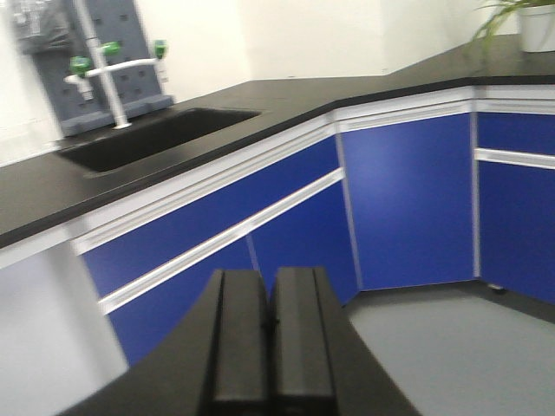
Pixel (x=146, y=315) and pixel (x=451, y=98): how much farther off is the second one? Report lengths in mm.
247 mm
How far is pixel (x=190, y=320) from me, looking through this camera? Report lengths in mm.
93 mm
Please report the distance between the lens and pixel (x=44, y=178). Report lengths in mm.
1018 mm
camera to pixel (x=167, y=349) distance pls
Report lengths in mm.
82 mm
i need the depth for pixel (x=323, y=367)
Report lengths in mm.
78 mm
How far does pixel (x=124, y=341) lie from the point of view of this shot? Report lengths in mm.
946 mm
